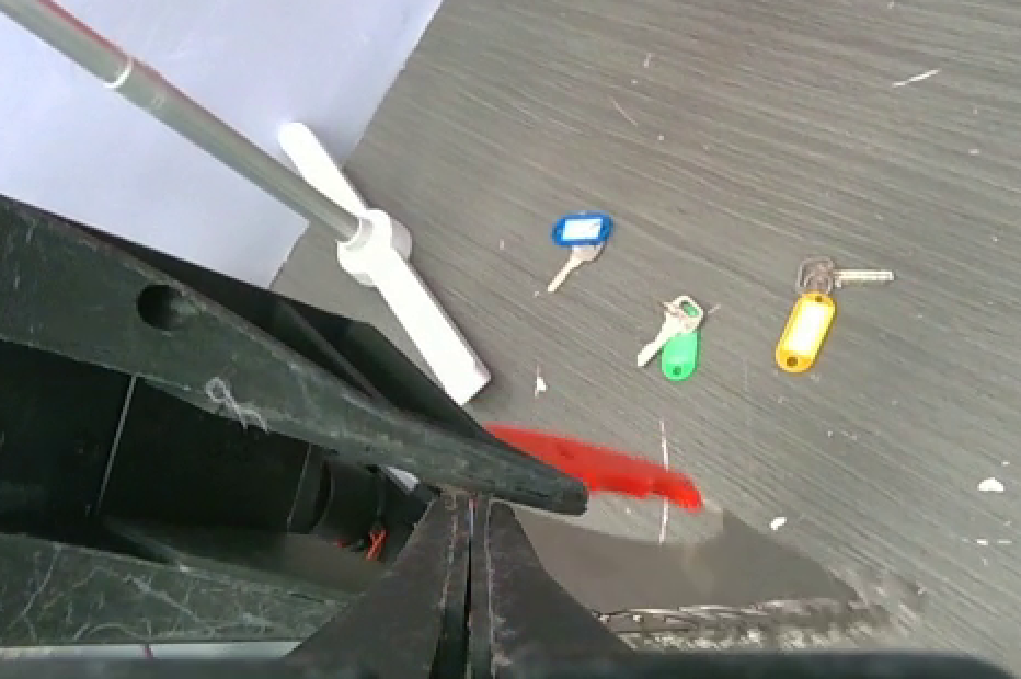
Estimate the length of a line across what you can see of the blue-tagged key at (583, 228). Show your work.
True size ≈ 4.4 cm
Edge pixels: (552, 231), (611, 226)
Apparent size = sqrt((611 - 552)^2 + (231 - 226)^2) = 59 px
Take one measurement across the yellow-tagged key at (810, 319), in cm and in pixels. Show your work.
True size ≈ 4.8 cm
Edge pixels: (790, 370), (821, 293)
Apparent size = sqrt((821 - 790)^2 + (370 - 293)^2) = 83 px
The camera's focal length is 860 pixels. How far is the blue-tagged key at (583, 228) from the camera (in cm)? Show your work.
Distance = focal length * true size / apparent size = 860 * 4.4 / 59 = 64.1 cm
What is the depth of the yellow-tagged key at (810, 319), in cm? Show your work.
Distance = focal length * true size / apparent size = 860 * 4.8 / 83 = 49.7 cm
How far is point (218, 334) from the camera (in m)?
0.146
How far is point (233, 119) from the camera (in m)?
0.767
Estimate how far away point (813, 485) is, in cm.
47.3
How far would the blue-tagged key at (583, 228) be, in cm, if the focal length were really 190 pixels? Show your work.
Distance = focal length * true size / apparent size = 190 * 4.4 / 59 = 14.2 cm
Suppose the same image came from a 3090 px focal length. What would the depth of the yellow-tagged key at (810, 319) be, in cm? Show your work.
Distance = focal length * true size / apparent size = 3090 * 4.8 / 83 = 178.7 cm
